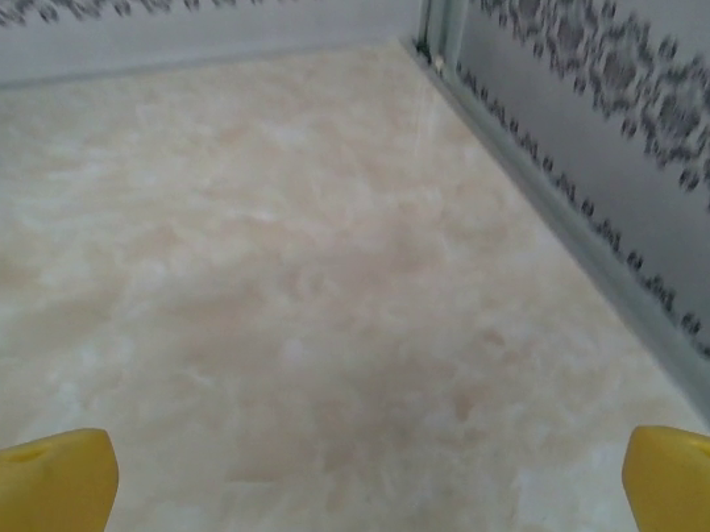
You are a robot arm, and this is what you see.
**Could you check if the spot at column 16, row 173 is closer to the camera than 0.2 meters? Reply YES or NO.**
NO.

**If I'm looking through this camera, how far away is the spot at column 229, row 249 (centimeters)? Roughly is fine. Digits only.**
33

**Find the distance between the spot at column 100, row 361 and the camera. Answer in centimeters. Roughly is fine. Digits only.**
27

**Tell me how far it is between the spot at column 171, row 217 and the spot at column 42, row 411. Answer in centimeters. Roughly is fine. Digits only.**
14

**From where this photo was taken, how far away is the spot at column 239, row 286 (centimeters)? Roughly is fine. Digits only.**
31

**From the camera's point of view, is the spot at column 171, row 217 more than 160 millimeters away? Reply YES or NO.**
YES.

